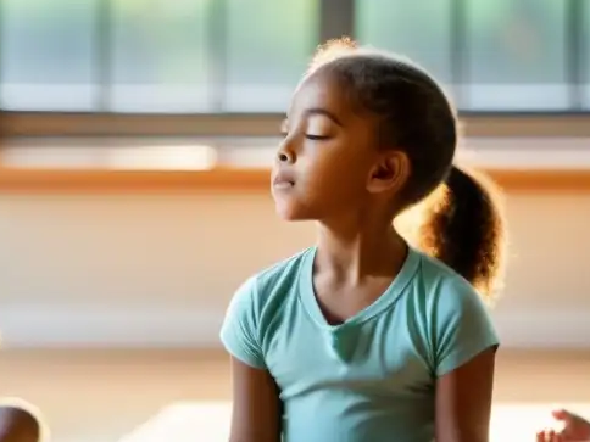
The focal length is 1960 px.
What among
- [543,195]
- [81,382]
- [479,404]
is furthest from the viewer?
[543,195]

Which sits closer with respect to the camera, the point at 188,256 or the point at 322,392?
the point at 322,392

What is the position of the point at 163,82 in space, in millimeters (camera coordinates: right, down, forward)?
(-368, -390, 5515)

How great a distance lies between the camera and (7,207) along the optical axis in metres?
5.19

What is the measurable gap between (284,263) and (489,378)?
29cm

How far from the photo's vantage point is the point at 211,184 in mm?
5136

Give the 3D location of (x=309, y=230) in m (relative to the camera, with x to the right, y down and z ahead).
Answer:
(0.04, 0.03, 5.21)

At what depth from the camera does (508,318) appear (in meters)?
5.15

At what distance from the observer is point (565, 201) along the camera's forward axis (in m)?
5.14

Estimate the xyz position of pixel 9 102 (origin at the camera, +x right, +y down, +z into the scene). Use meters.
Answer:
(-0.80, -0.33, 5.51)

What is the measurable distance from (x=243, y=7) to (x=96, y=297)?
3.02 feet

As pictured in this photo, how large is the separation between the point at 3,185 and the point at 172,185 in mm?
444

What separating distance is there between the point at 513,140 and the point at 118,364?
1.37 metres

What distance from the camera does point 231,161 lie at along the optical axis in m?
5.20

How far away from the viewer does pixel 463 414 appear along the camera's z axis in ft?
6.65

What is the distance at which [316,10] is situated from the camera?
17.9ft

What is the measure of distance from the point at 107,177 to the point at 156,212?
0.17 meters

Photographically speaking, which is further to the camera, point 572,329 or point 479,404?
point 572,329

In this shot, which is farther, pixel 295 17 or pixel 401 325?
pixel 295 17

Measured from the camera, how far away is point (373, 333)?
207 centimetres

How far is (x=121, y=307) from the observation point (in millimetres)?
5235

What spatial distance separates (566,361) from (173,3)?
1.54 meters

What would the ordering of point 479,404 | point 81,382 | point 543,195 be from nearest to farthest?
1. point 479,404
2. point 81,382
3. point 543,195
